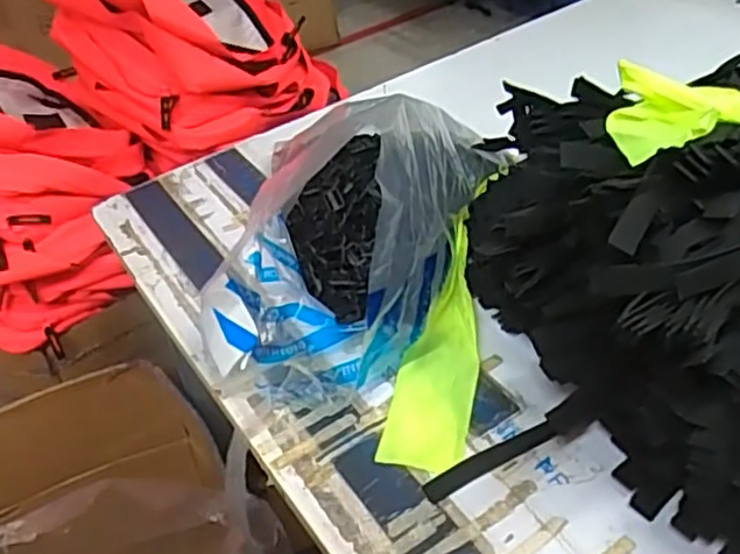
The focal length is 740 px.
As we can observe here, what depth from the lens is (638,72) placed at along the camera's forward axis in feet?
1.670

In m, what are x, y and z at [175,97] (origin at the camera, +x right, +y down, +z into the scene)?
(-0.262, -0.242, 0.978)

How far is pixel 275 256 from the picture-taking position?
62.5 cm

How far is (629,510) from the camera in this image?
0.474m

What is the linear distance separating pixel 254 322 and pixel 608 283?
271 millimetres

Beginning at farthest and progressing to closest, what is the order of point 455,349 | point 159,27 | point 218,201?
point 159,27 > point 218,201 > point 455,349

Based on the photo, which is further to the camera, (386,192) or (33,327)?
(33,327)

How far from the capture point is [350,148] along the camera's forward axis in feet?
2.367

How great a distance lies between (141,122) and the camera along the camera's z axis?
1.017 m

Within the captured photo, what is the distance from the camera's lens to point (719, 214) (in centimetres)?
42.0

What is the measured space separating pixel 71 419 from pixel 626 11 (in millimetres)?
980

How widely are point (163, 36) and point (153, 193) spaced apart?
281 mm

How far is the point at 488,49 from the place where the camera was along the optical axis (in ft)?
3.351

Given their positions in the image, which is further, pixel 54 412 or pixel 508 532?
pixel 54 412

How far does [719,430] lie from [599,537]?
10.4 centimetres

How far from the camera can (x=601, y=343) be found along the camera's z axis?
1.652ft

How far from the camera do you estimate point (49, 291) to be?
951 millimetres

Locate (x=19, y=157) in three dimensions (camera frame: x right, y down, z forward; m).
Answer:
(-0.415, -0.141, 0.856)

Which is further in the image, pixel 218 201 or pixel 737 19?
pixel 737 19

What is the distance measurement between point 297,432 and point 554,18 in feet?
2.533

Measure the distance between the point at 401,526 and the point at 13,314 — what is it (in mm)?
705

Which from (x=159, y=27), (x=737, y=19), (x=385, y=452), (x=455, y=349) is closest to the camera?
(x=385, y=452)

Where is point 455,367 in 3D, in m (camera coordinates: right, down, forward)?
(0.064, 0.068, 0.563)
